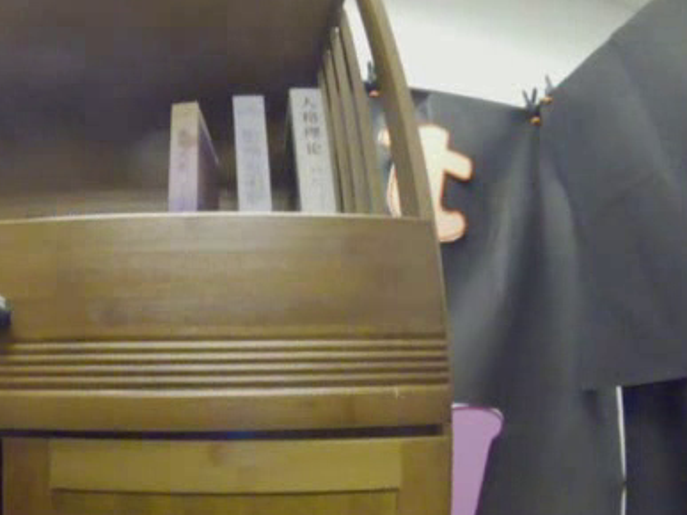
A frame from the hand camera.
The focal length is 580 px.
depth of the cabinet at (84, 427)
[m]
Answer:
0.269 m
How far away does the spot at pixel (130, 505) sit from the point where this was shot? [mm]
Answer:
262 mm
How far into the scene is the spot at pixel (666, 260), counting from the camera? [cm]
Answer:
84.4 cm
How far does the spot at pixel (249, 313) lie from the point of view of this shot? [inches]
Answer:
12.6 in
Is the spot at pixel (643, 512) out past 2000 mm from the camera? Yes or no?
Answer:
No
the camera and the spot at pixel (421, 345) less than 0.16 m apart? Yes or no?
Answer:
No
